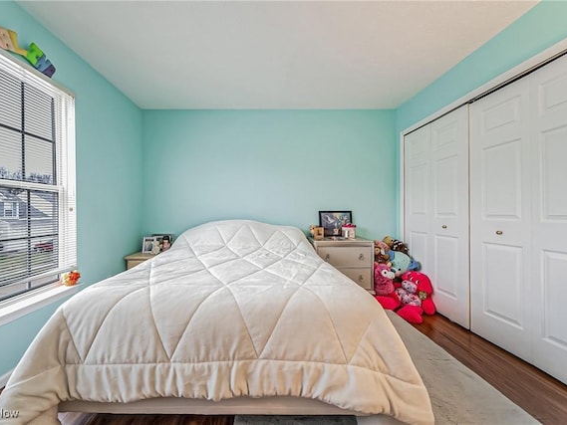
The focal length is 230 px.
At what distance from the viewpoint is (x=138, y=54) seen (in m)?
1.91

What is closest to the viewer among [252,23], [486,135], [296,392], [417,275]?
[296,392]

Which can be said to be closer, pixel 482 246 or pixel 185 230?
pixel 482 246

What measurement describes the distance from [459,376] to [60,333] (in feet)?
7.25

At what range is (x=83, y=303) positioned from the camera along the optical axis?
1.07 meters

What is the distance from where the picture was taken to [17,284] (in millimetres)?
1494

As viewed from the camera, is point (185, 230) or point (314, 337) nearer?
point (314, 337)

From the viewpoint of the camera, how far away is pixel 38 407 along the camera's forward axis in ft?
3.05

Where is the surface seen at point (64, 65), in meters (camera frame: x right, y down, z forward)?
(-1.74, -1.17, 1.81)

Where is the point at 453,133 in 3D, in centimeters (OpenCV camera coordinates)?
(164, -76, 221)

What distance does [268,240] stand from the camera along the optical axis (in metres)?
2.58

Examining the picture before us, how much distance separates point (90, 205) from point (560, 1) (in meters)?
3.71

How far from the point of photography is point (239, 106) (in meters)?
2.87

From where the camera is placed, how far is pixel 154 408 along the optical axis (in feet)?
3.33

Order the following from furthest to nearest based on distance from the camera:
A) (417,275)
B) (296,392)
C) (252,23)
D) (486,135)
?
(417,275) → (486,135) → (252,23) → (296,392)

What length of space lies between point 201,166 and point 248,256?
1.50 metres

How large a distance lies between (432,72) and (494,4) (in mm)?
731

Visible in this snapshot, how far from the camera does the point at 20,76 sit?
1507 millimetres

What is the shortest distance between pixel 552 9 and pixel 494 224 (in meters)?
1.42

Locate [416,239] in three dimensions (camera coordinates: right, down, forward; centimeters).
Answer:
(157, 32, 272)

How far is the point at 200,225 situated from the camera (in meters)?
2.86

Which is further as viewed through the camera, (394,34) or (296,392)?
(394,34)

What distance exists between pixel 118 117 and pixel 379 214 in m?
3.31
